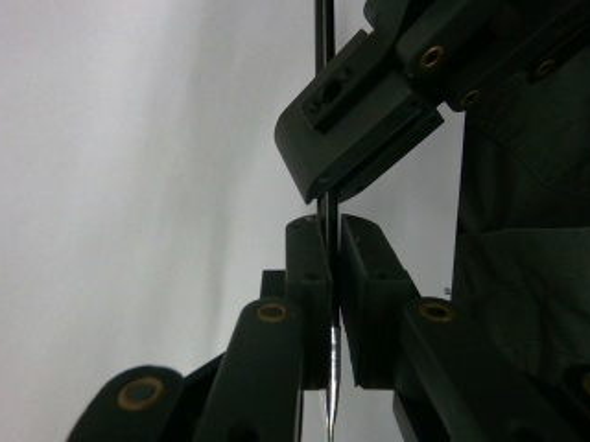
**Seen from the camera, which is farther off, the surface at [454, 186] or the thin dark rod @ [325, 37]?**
surface at [454, 186]

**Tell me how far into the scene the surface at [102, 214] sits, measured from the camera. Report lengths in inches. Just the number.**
6.4

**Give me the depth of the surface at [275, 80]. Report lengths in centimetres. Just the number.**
18.0

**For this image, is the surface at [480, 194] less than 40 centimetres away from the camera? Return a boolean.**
True

